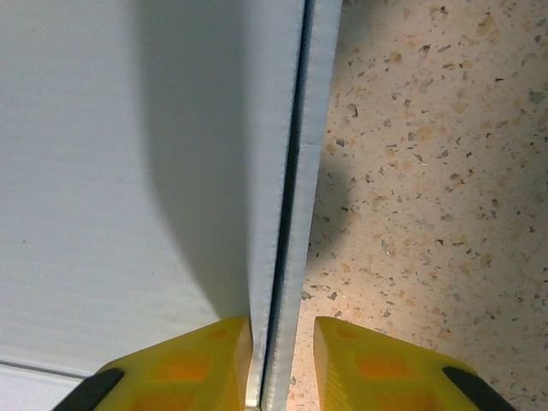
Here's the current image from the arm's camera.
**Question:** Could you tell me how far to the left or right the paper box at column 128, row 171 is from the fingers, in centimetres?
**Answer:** 4.0 centimetres to the left, roughly.

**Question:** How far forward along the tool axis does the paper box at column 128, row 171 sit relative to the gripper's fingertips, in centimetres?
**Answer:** Looks like 1.4 centimetres.

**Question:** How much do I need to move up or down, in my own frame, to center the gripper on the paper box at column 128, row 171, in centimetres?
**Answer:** You need 4.2 centimetres up.

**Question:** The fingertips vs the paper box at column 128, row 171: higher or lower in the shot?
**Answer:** The fingertips are lower in the shot.

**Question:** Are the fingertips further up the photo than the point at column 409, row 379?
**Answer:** Yes.

